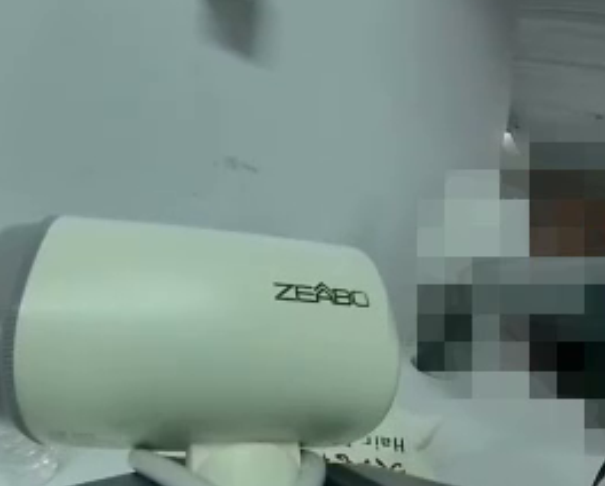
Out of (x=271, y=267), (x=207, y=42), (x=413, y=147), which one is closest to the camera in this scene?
(x=271, y=267)

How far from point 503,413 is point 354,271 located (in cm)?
60.8

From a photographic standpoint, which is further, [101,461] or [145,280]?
[101,461]

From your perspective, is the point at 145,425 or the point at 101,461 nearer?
the point at 145,425

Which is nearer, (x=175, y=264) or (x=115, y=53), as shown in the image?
(x=175, y=264)

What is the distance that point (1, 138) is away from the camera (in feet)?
0.811

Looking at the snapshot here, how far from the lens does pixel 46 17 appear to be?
25.5cm

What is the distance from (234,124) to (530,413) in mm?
687

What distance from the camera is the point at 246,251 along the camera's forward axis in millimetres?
89

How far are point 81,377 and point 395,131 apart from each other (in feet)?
2.811

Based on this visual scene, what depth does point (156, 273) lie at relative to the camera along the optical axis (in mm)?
76

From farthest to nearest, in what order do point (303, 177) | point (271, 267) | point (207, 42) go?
point (303, 177)
point (207, 42)
point (271, 267)

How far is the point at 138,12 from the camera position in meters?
0.325

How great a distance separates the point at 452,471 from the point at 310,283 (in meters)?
0.433

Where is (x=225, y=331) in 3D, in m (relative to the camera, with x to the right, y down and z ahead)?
(-0.017, 0.020, 0.074)

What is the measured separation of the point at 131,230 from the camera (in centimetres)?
8.5

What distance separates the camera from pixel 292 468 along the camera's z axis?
77 mm

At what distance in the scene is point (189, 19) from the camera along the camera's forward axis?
37.3cm

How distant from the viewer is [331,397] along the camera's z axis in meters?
0.081

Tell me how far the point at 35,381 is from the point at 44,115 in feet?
1.069

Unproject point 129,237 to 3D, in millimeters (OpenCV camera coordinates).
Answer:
(-44, -2, 82)

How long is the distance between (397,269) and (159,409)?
38.89 inches

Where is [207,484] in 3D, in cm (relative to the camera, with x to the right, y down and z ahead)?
(-2.0, 5.4, 6.4)
